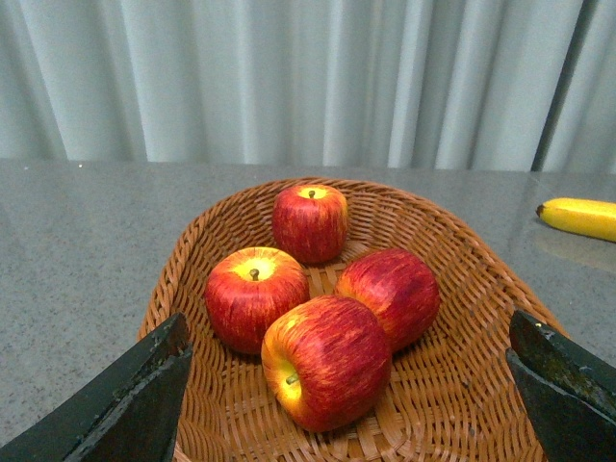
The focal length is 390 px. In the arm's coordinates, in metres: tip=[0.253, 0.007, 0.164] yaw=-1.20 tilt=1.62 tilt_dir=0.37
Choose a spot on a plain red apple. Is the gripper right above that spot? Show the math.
Plain red apple: at (325, 353)
Where the gripper would land: below the image
Offset right in the image ≈ 0.002 m
Offset up in the image ≈ 0.064 m
Image right, in the arm's axes = (cos(yaw), sin(yaw)) = (cos(-1.20), sin(-1.20)) = (0.362, -0.932)
Image up, in the arm's axes = (-sin(yaw), cos(yaw)) = (0.932, 0.362)
Move = offset right × image right + offset up × image up = 0.002 × (0.362, -0.932) + 0.064 × (0.932, 0.362) = (0.060, 0.021) m
New position = tip + move = (0.253, 0.007) + (0.060, 0.021) = (0.313, 0.028) m
Length of the move = √(0.060² + 0.021²) = 0.064 m
Lined up (within 0.02 m)? 0.064 ≥ 0.02, so no
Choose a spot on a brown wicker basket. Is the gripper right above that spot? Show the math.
Brown wicker basket: at (449, 406)
Where the gripper would land: below the image
Offset right in the image ≈ 0.081 m
Offset up in the image ≈ 0.080 m
Image right, in the arm's axes = (cos(yaw), sin(yaw)) = (cos(-1.20), sin(-1.20)) = (0.362, -0.932)
Image up, in the arm's axes = (-sin(yaw), cos(yaw)) = (0.932, 0.362)
Move = offset right × image right + offset up × image up = 0.081 × (0.362, -0.932) + 0.080 × (0.932, 0.362) = (0.104, -0.047) m
New position = tip + move = (0.253, 0.007) + (0.104, -0.047) = (0.357, -0.040) m
Length of the move = √(0.104² + (-0.047)²) = 0.114 m
Lined up (within 0.02 m)? 0.114 ≥ 0.02, so no
